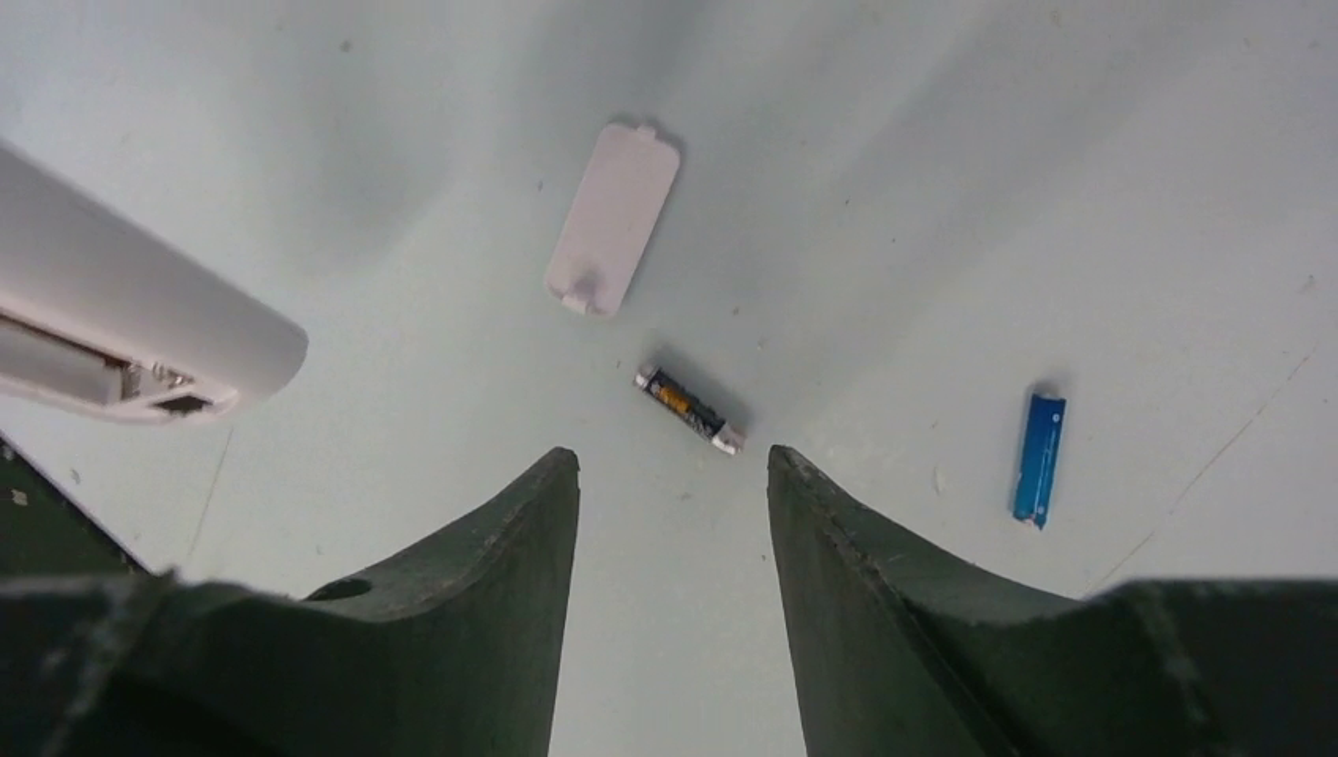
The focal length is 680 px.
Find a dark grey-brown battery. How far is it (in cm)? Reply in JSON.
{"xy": [690, 409], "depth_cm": 22.5}
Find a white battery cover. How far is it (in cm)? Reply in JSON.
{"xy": [612, 218], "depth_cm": 22.4}
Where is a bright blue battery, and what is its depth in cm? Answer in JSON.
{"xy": [1039, 458], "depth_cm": 21.9}
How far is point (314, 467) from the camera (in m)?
0.251
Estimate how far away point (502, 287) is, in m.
0.232
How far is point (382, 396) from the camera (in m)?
0.244
